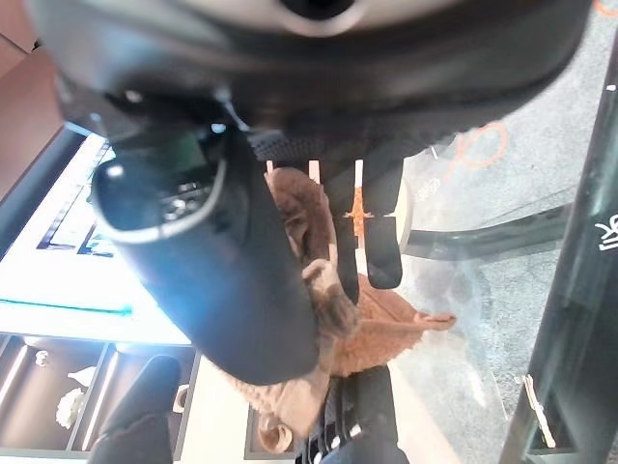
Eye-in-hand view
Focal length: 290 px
<question>What's the depth of pixel (538,391) in this frame? (in mm) Just the number.</question>
<answer>257</answer>
<question>Estimate the camera's range to pixel (248,27). (in mm) Just the number.</question>
<answer>44</answer>
<question>I want to know how far pixel (295,296) is from the camera. (in mm) Just the number.</question>
<answer>88</answer>
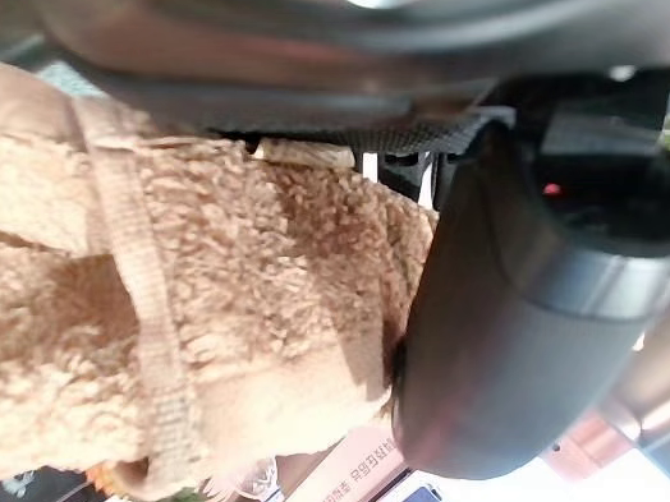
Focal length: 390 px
<question>What's the depth of pixel (325,159) in this frame? (in mm) Just the number.</question>
<answer>80</answer>
<question>Estimate the camera's range to pixel (285,244). (in mm) Just the number.</question>
<answer>77</answer>
<question>I want to know how far pixel (480,199) is from the camera. (in mm) Just the number.</question>
<answer>59</answer>
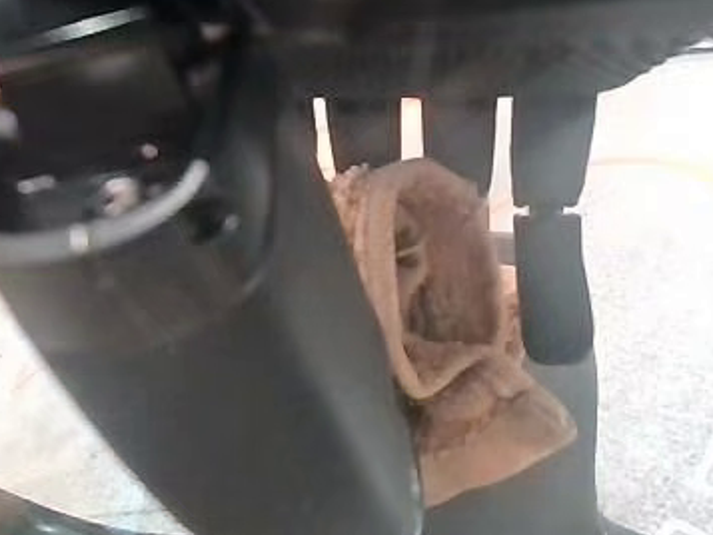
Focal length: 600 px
<question>What's the depth of pixel (160,396) in this frame? (in mm) Just the number.</question>
<answer>66</answer>
<question>Estimate the camera's range to pixel (660,238). (in mm) Just the number.</question>
<answer>635</answer>
<question>I want to know how far pixel (360,384) is from the camera. (in mm) Just the number.</question>
<answer>78</answer>
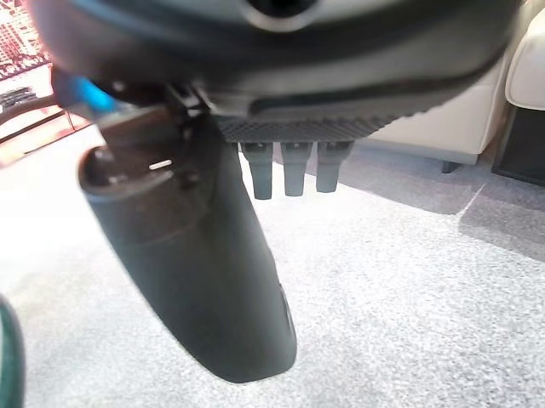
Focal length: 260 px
<question>What's the depth of pixel (83,378) in this frame? (in mm) Just the number.</question>
<answer>508</answer>
<question>Estimate the camera's range to pixel (493,175). (in mm) Just the number.</question>
<answer>620</answer>
<question>I want to know how far pixel (350,63) is from the camera. (in mm) Just the number.</question>
<answer>49</answer>
